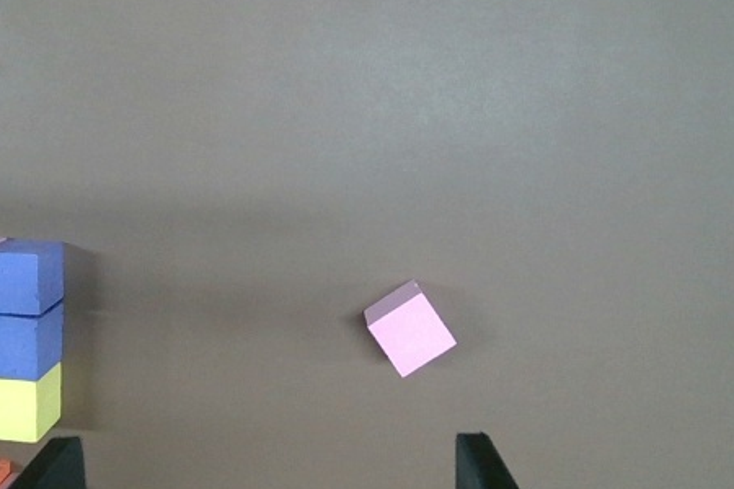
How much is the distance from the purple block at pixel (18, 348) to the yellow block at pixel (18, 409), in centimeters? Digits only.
6.1
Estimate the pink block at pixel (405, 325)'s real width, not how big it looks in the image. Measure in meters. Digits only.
0.060
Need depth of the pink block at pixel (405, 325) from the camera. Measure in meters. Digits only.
0.578
